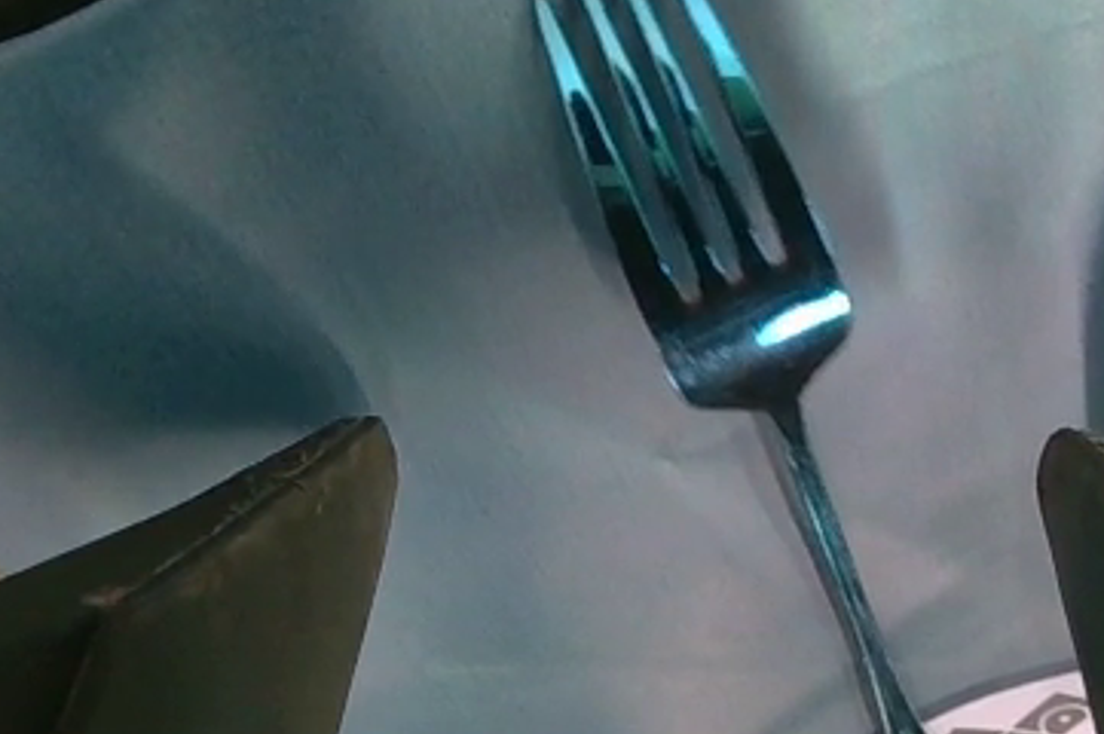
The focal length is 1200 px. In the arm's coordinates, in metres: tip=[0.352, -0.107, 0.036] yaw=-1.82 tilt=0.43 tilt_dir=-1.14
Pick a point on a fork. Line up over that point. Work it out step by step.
Fork: at (744, 319)
Spot straight below the gripper: (695, 415)
Error right in the image ≈ 0.007 m
Error up in the image ≈ 0.014 m
Image right, in the arm's axes = (cos(yaw), sin(yaw)) = (cos(-1.82), sin(-1.82)) = (-0.247, -0.969)
Image up, in the arm's axes = (-sin(yaw), cos(yaw)) = (0.969, -0.247)
Move = error right * image right + error up * image up = 0.007 * (-0.247, -0.969) + 0.014 * (0.969, -0.247) = (0.012, -0.010) m
Goal = tip + move = (0.352, -0.107) + (0.012, -0.010) = (0.364, -0.117) m
Length of the move = sqrt(0.012^2 + (-0.010)^2) = 0.016 m
Lined up to begin with (within 0.02 m)? 0.016 < 0.02, so yes
